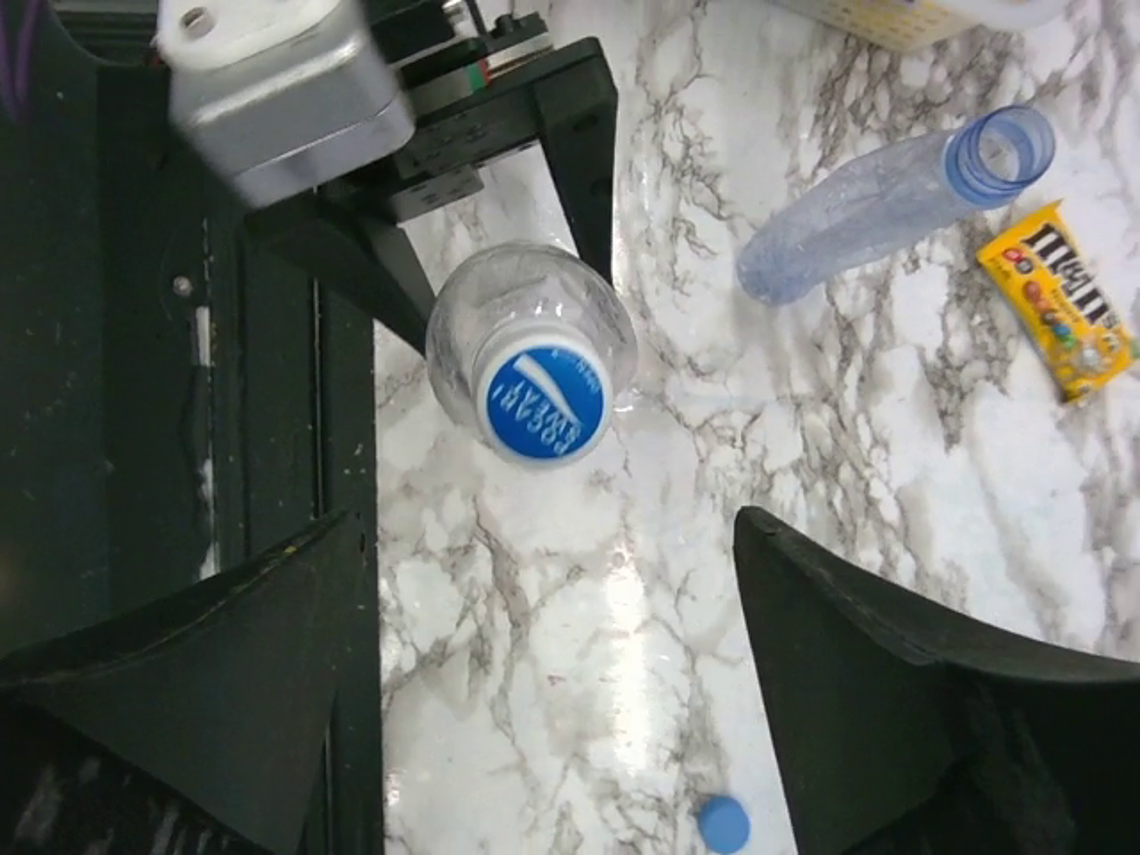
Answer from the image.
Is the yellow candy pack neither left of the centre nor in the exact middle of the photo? yes
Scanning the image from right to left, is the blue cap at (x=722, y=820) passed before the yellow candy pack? no
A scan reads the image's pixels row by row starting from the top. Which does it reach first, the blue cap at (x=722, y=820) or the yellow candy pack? the yellow candy pack
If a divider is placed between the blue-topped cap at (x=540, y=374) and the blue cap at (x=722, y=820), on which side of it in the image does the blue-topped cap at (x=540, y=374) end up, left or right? left
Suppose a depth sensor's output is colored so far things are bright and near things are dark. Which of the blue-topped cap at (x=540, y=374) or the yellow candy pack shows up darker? the blue-topped cap
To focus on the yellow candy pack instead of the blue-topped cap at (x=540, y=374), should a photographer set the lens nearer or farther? farther
